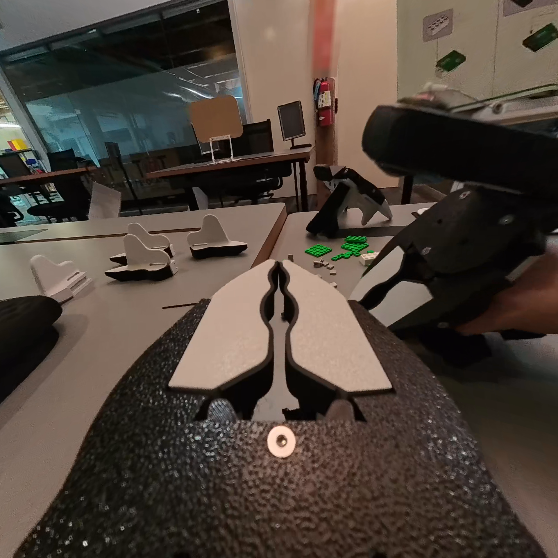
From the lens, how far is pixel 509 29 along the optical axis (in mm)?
279

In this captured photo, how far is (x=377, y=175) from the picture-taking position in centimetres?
351.3

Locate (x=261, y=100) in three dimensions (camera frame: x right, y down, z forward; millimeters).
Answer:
(-248, -2480, 3250)

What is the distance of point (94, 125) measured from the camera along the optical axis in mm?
3851

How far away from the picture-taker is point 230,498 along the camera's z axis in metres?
0.042

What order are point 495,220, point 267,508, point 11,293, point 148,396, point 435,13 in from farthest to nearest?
point 11,293
point 435,13
point 495,220
point 148,396
point 267,508

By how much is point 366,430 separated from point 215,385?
0.039 m

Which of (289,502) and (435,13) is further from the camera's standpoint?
(435,13)

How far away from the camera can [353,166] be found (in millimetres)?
3488

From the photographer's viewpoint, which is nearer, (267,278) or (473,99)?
(267,278)

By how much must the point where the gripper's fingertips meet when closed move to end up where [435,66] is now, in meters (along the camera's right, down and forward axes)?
(0.202, -0.265, 0.158)

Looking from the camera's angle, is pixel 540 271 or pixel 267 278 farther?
pixel 540 271

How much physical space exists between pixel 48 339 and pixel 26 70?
5915 millimetres

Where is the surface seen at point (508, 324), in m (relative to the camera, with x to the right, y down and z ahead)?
(0.131, 0.026, 0.134)

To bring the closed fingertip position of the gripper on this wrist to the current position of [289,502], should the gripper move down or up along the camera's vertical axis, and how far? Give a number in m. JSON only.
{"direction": "down", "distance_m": 0.049}

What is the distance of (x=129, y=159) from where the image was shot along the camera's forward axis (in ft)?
13.295

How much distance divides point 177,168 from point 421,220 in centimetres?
198.6

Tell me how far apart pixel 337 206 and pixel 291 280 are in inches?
13.66

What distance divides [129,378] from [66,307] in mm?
297

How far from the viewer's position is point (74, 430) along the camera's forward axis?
14.5 centimetres

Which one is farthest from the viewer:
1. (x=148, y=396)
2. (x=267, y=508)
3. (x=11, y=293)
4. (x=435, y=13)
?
(x=11, y=293)

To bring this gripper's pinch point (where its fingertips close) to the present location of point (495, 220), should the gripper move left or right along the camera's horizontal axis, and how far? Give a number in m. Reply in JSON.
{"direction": "right", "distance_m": 0.117}

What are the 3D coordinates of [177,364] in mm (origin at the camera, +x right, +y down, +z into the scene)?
(-30, 25, 70)

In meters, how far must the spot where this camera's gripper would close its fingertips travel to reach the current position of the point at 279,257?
0.245

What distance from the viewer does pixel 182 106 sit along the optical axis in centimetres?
350.4

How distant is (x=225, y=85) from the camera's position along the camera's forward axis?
10.750 ft

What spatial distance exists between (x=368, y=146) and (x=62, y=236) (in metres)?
0.743
